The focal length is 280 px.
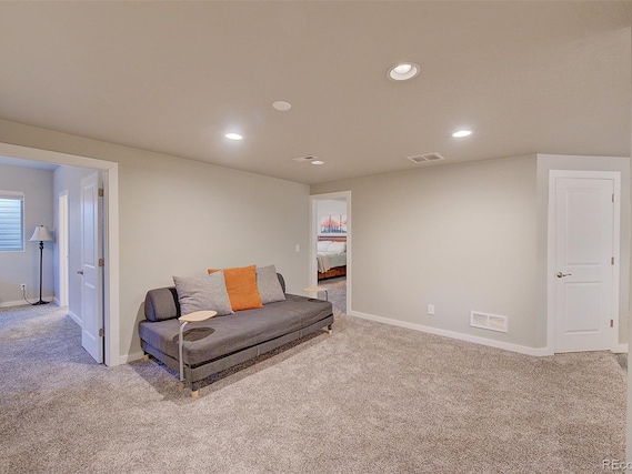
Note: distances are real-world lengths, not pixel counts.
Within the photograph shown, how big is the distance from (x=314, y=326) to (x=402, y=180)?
2389 mm

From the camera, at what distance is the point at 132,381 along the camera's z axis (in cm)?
261

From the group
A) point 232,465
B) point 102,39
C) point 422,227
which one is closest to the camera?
point 102,39

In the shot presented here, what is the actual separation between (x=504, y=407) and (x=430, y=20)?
2.62 metres

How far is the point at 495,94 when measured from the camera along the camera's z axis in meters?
1.85

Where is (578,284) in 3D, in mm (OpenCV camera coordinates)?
(2996, 546, 3219)

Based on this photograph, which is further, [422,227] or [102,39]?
[422,227]

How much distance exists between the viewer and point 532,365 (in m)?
2.89

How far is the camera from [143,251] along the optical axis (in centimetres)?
316

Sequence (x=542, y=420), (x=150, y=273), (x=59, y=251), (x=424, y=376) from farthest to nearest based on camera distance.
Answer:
(x=59, y=251), (x=150, y=273), (x=424, y=376), (x=542, y=420)

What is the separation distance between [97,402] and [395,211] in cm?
387

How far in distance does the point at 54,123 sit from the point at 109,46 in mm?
1525

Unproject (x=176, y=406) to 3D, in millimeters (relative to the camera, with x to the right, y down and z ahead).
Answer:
(-1084, 1317, 2214)

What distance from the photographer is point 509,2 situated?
44.2 inches

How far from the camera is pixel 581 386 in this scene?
8.13 ft

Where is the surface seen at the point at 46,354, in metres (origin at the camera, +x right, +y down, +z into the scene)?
(-2.97, 1.30, 3.16)

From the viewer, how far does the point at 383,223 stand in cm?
432

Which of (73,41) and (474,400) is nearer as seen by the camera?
(73,41)

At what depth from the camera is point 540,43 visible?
4.44 ft

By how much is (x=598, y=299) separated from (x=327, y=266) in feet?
18.2

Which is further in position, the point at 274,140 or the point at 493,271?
the point at 493,271

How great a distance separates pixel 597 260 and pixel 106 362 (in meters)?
5.47

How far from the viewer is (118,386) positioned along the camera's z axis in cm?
251
